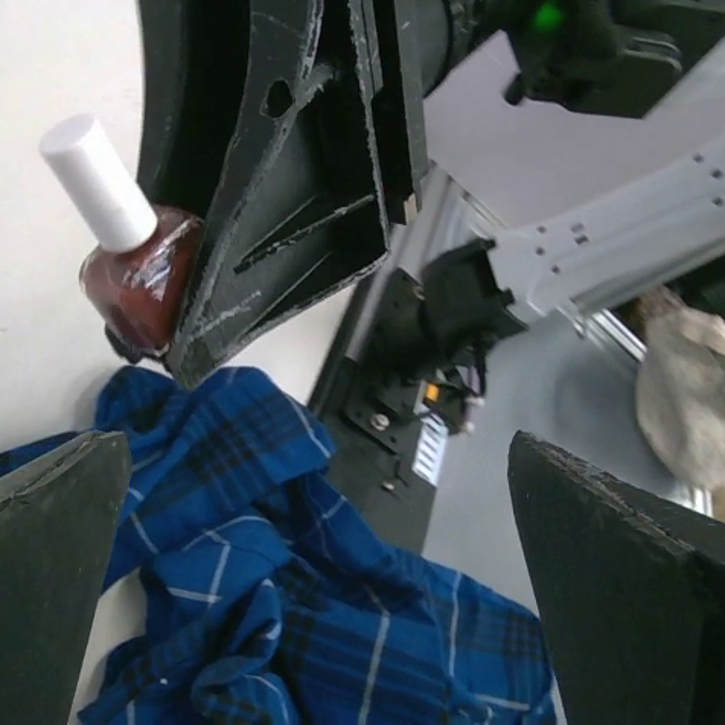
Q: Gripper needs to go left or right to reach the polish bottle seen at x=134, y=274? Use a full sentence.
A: The side of the gripper that the polish bottle seen at x=134, y=274 is on is the left.
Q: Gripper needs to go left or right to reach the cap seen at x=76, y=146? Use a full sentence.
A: The side of the gripper that the cap seen at x=76, y=146 is on is the left.
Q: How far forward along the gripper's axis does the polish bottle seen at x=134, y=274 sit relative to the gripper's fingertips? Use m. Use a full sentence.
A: Along where the gripper points, the separation between its tips and the polish bottle seen at x=134, y=274 is 0.042 m.
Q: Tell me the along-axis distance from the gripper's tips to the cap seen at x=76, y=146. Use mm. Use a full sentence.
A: The approach depth from the fingertips to the cap seen at x=76, y=146 is about 51 mm.
